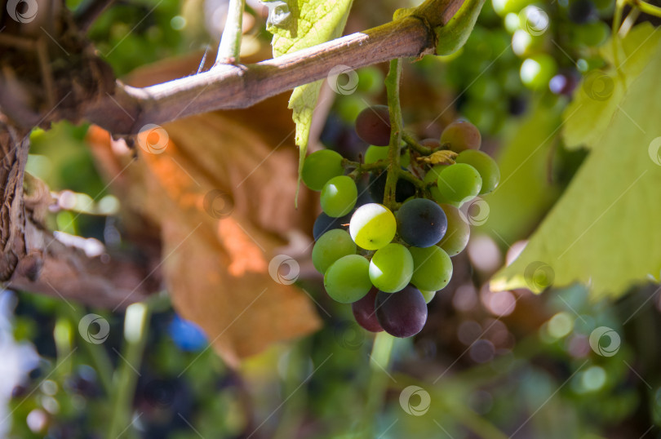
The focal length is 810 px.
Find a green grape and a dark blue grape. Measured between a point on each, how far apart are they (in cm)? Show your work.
Green grape: pixel (454, 232), depth ~ 25.6 cm
Dark blue grape: pixel (421, 223), depth ~ 23.4 cm
Gap across the image ~ 1.3 cm
Depth gap = 25.6 - 23.4 = 2.2 cm
Total distance = sqrt(gap across the image**2 + depth gap**2) = sqrt(1.3**2 + 2.2**2) = 2.6 cm
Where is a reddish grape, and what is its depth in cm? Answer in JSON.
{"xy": [401, 312], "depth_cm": 24.2}
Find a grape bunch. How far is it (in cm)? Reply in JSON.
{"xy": [396, 223], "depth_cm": 24.4}
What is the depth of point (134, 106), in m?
0.20
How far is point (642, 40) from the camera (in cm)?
34.0
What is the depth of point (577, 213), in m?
0.35
